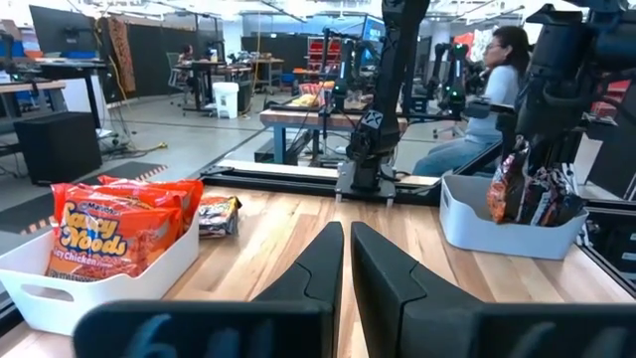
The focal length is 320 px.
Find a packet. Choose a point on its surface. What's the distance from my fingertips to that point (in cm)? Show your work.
Where the fingertips would meet: at (349, 238), depth ~ 11.0 cm
Packet: at (109, 232), depth ~ 36.6 cm
Ahead = object depth - fingertip depth = 36.6 - 11.0 = 25.6 cm
Right of the fingertips ~ -25.1 cm
Down from the fingertips ~ 3.9 cm
Total distance = sqrt(ahead**2 + right**2 + down**2) = sqrt(25.6**2 + (-25.1)**2 + 3.9**2) = 36.1 cm
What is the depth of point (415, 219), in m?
0.62
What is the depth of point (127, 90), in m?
5.35
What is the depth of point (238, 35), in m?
5.32
